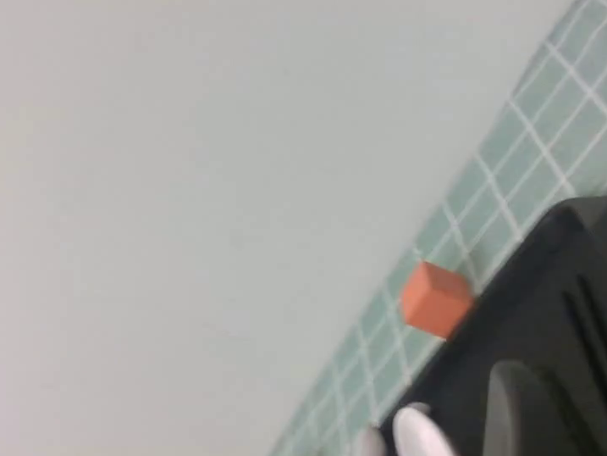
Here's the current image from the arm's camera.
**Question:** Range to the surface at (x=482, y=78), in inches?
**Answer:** About 24.2 inches

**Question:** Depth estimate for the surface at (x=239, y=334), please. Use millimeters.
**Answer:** About 715 millimeters

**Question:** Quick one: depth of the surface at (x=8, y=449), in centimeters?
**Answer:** About 76.3 centimeters

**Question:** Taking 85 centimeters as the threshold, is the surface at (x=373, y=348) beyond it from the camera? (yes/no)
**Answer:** No

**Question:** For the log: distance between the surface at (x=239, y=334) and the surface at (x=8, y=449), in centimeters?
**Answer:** About 27.0 centimeters

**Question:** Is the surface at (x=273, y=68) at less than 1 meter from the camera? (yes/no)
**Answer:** Yes

